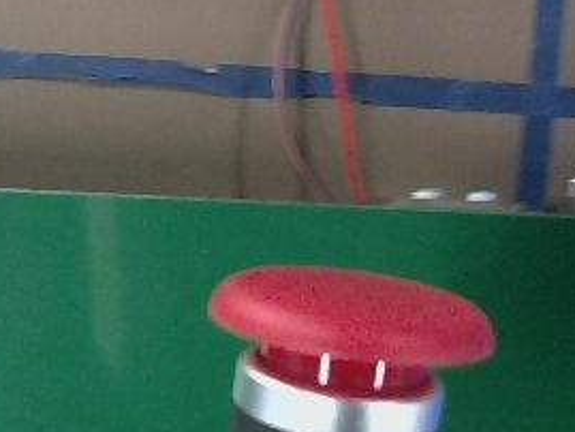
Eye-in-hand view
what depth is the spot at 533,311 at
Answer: Approximately 268 millimetres.
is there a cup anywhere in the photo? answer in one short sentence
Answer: no, there's no cup in view.
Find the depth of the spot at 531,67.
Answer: Looks like 342 millimetres.
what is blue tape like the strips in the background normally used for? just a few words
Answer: masking or marking surfaces
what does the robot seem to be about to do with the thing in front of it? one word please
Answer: press
